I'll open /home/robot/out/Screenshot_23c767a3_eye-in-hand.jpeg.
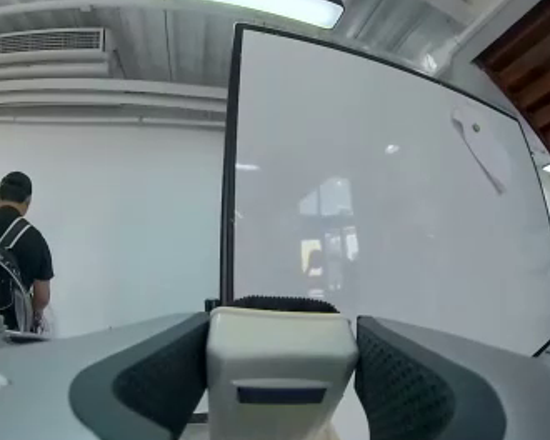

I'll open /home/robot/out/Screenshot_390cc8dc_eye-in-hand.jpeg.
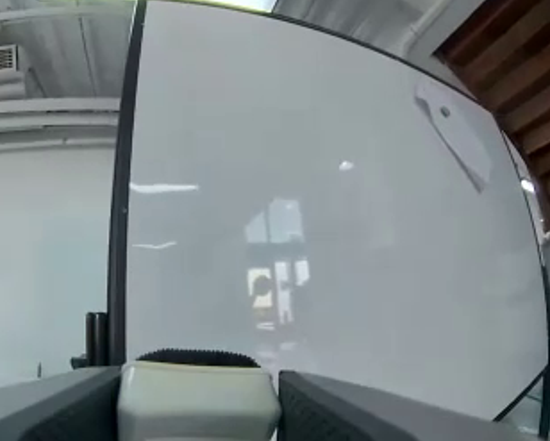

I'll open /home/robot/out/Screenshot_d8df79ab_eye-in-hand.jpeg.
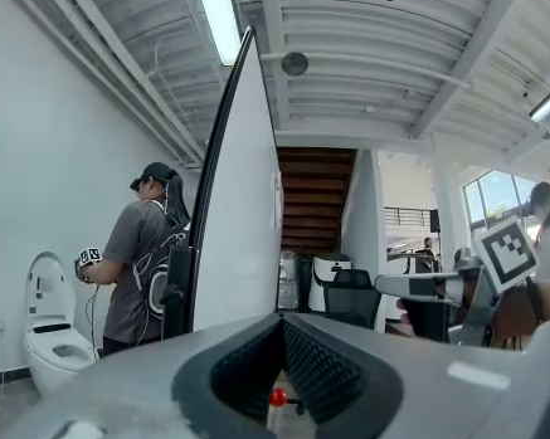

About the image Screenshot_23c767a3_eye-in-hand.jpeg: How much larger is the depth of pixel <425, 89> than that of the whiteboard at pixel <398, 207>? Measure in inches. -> 5.2 in
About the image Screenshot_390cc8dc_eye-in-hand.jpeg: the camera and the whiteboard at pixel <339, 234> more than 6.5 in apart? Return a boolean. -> true
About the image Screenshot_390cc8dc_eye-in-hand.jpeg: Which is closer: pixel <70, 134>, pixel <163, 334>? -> pixel <163, 334>
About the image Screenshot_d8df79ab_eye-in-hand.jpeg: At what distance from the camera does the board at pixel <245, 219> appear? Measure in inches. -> 18.6 in
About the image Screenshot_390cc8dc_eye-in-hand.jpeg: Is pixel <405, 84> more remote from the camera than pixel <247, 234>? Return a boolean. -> true
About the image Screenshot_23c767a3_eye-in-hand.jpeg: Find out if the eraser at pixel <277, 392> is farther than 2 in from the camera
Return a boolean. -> true
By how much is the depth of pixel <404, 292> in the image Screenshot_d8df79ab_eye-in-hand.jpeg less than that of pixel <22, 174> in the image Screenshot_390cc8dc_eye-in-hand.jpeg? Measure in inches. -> 57.3 in
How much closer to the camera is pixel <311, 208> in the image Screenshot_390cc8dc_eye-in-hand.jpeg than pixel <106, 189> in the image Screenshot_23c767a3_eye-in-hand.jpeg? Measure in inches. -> 63.9 in
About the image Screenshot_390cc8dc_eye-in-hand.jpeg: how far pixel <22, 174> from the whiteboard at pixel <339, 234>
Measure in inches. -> 100.8 in
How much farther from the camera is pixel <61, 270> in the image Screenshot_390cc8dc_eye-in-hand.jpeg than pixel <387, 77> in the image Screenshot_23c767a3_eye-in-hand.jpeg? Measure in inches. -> 40.7 in
